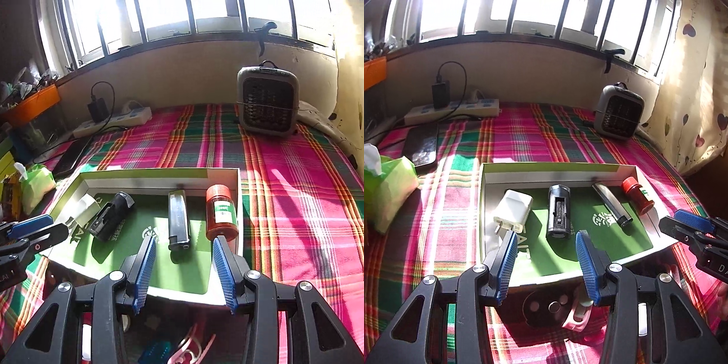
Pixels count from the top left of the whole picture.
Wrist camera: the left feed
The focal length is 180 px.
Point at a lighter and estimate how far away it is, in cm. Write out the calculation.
Location: (178, 219)
Edges: (168, 220), (188, 220)
Size in the image = 188 - 168 = 20 px
True size ≈ 2.1 cm
Depth = focal length · true size / size in the image = 180 · 2.1 / 20 = 18.9 cm
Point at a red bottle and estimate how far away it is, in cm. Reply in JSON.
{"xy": [222, 213], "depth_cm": 16.2}
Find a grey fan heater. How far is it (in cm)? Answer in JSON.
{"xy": [267, 102], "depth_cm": 26.3}
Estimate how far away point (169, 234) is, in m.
0.181
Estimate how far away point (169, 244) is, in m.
0.183
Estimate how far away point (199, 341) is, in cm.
11.3
